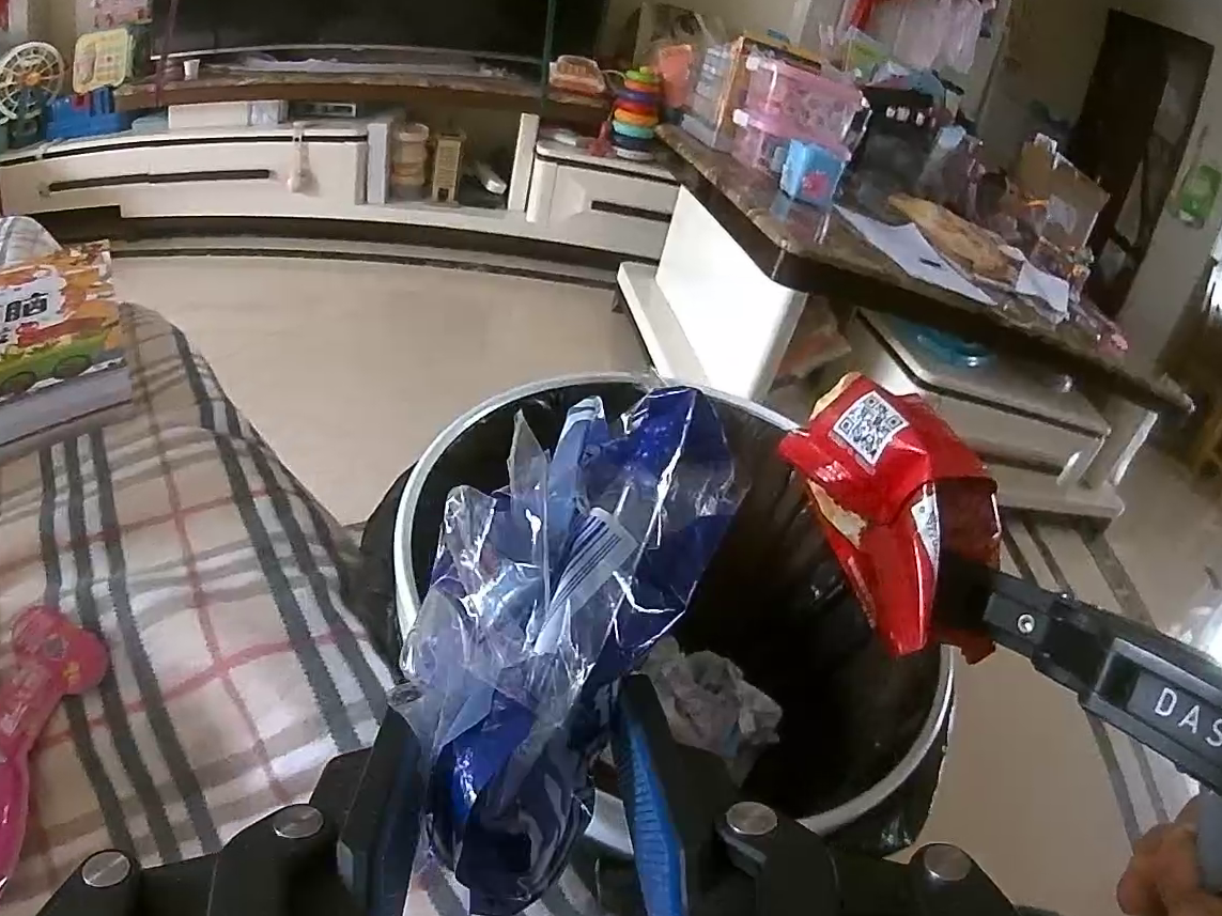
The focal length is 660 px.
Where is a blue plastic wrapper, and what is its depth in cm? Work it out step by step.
Position in the image: (558, 575)
Edges: (432, 579), (628, 672)
Apparent size = √((628 − 432)² + (672 − 579)²) = 217 px
Actual size ≈ 3.6 cm
Distance = focal length × actual size ÷ apparent size = 660 × 3.6 ÷ 217 = 10.9 cm
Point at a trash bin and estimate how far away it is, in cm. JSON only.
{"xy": [855, 759], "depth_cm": 20.5}
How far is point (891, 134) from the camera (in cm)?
96.7
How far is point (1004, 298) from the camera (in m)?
0.79
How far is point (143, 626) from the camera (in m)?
0.18
